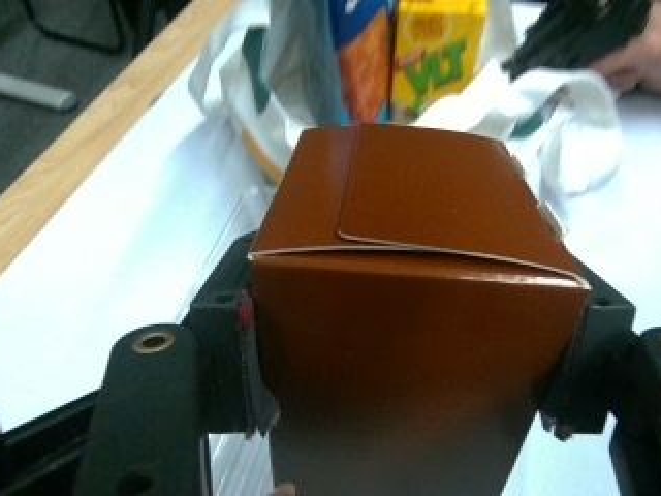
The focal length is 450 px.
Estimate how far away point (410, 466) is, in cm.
9.6
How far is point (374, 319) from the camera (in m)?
0.075
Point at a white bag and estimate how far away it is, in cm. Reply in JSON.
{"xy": [253, 81], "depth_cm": 30.0}
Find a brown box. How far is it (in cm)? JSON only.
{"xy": [420, 288], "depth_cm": 7.2}
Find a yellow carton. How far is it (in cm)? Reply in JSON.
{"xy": [438, 25], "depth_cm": 32.8}
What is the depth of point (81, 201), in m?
0.367
